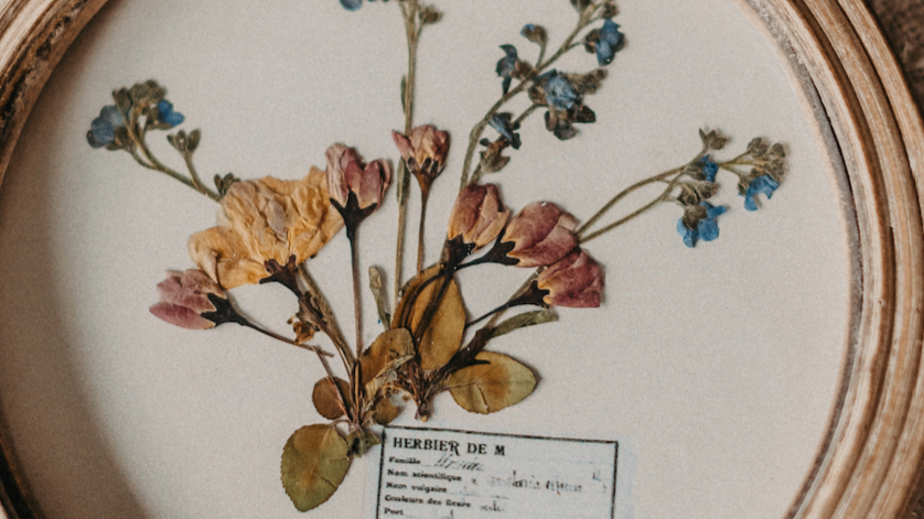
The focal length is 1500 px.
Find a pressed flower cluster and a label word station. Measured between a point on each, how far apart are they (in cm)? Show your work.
Pressed flower cluster: at (470, 239), depth ≈ 25.4 cm
Label word station: at (495, 503), depth ≈ 24.7 cm
Offset in the image plane ≈ 4.4 cm
Depth offset = 25.4 - 24.7 = 0.7 cm
Distance = sqrt(offset in the image plane^2 + depth offset^2) = sqrt(4.4^2 + 0.7^2) = 4.5 cm
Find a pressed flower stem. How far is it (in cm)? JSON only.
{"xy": [409, 121], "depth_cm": 25.9}
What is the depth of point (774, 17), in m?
0.246
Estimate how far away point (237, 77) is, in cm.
26.2
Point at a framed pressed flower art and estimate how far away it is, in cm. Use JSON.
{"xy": [414, 300], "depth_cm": 25.4}
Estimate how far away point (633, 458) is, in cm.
24.5
